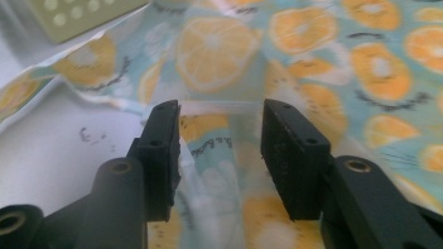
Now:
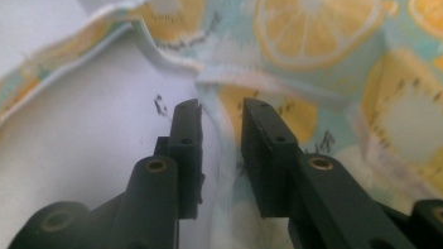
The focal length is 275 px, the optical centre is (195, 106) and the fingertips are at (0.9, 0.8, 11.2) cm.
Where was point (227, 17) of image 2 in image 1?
[135, 59]
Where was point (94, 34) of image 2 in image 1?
[26, 90]
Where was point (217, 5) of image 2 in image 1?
[126, 52]
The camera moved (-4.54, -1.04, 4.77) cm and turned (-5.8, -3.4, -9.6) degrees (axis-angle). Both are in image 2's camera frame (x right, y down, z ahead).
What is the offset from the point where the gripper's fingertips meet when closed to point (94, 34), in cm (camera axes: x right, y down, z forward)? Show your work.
Match in image 1: (26, 90)
Lens distortion: small
With the camera's turn undone = (26, 90) rotated by (5.8, 3.4, 9.6) degrees = (52, 37)
Parallax in x = 52 - 94 = -42 px
Pixels from centre = 52 - 195 = -143 px
Depth = (focal length * move right - pixels from centre * move ahead) / parallax = (275 * (-4.54) - (-143) * 4.77) / (-42) = (-1248.5 - (-682.11)) / (-42) = -566.39 / (-42) = 13.5 cm
Right of the camera = (x - centre x) * depth / focal length = (94 - 195) * 13.5 / 275 = -5.0 cm
Down from the camera = (y - centre y) * depth / focal length = (34 - 106) * 13.5 / 275 = -3.5 cm
From the fingertips = (right, down, depth) - fingertips = (-5.0, -3.5, 13.5) - (0.9, 0.8, 11.2) = (-5.9, -4.3, 2.3) cm
Between the fingers? no
